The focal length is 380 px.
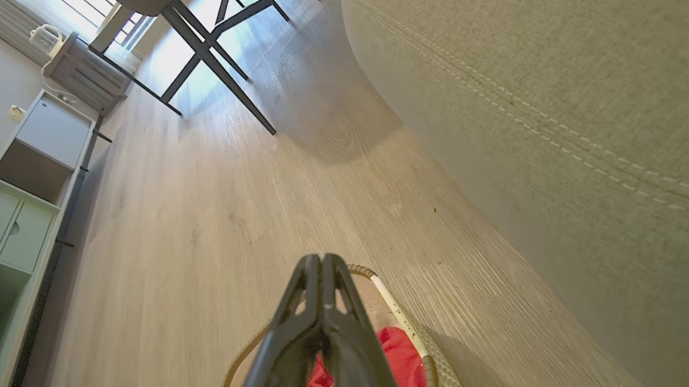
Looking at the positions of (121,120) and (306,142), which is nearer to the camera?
(306,142)

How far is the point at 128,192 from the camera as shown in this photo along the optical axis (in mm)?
1794

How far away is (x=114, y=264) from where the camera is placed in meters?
1.439

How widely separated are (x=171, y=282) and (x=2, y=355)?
86.4 centimetres

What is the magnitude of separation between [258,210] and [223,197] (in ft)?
0.710

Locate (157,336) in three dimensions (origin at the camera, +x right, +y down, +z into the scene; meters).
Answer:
(-0.508, 0.389, 0.972)

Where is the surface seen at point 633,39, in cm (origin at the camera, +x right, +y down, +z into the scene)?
(13.1, -7.0, 17.6)

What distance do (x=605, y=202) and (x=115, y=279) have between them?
61.60 inches

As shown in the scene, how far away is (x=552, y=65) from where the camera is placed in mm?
205

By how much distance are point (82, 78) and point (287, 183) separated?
2.809 meters

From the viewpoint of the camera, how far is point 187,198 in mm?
1287

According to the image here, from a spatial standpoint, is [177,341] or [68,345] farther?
[68,345]

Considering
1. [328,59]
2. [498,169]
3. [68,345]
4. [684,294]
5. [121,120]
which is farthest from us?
[121,120]

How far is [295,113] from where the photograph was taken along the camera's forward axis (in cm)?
108.7

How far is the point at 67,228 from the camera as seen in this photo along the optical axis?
221.1cm

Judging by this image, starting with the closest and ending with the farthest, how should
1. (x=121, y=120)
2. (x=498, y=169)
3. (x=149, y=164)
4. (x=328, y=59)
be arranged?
(x=498, y=169), (x=328, y=59), (x=149, y=164), (x=121, y=120)

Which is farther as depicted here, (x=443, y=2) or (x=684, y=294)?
(x=443, y=2)

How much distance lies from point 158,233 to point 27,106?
2.307m

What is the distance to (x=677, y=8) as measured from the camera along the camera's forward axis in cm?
16.5

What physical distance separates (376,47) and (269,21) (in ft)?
4.806

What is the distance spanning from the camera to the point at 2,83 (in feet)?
8.471

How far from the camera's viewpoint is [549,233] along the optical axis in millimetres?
233

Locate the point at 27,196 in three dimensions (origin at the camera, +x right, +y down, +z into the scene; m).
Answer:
(-1.553, 0.012, 1.706)
